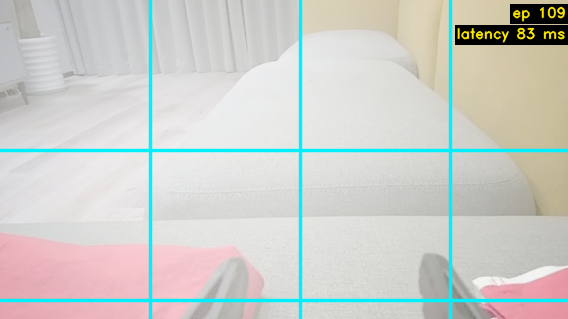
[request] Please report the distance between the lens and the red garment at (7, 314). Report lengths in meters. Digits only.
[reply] 0.21
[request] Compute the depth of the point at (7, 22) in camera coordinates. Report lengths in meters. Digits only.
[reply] 2.76
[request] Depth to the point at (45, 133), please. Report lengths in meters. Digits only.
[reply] 2.23
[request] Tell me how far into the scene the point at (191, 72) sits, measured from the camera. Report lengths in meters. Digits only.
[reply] 3.76
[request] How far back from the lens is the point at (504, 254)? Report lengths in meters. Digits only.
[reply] 0.31
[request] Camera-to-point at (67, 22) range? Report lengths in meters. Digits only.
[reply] 3.77
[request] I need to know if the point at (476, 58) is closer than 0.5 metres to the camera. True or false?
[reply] False.
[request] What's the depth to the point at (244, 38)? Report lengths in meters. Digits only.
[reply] 3.64
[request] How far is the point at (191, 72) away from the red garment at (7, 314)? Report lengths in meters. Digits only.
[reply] 3.69
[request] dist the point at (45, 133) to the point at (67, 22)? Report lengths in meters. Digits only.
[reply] 1.89
